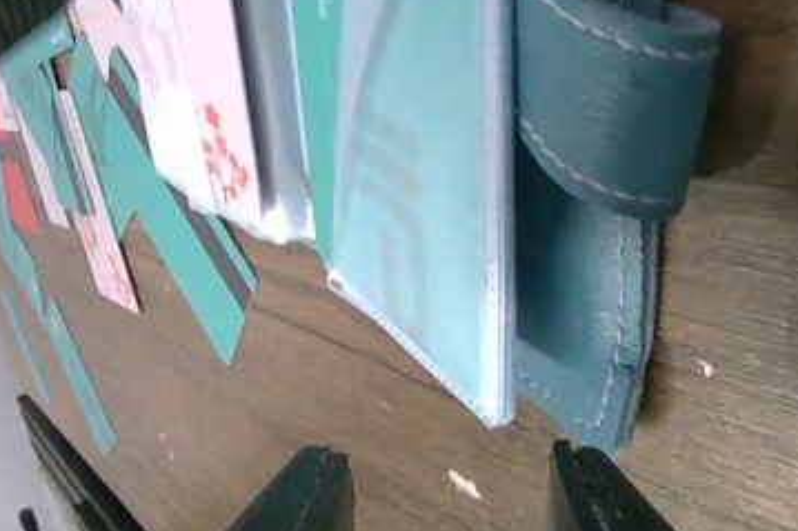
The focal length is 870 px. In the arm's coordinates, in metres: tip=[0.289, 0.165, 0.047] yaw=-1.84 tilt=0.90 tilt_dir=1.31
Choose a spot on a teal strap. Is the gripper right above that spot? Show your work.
Teal strap: at (619, 85)
Spot straight below the gripper: (650, 378)
Gap right in the picture ≈ 0.002 m
Gap up in the picture ≈ 0.043 m
Picture right, in the arm's axes = (cos(yaw), sin(yaw)) = (cos(-1.84), sin(-1.84)) = (-0.266, -0.964)
Picture up, in the arm's axes = (-sin(yaw), cos(yaw)) = (0.964, -0.266)
Move = gap right · picture right + gap up · picture up = 0.002 · (-0.266, -0.964) + 0.043 · (0.964, -0.266) = (0.041, -0.013) m
Target = tip + move = (0.289, 0.165) + (0.041, -0.013) = (0.330, 0.152) m
Length of the move = √(0.041² + (-0.013)²) = 0.043 m
Lined up (within 0.02 m)? 0.043 ≥ 0.02, so no
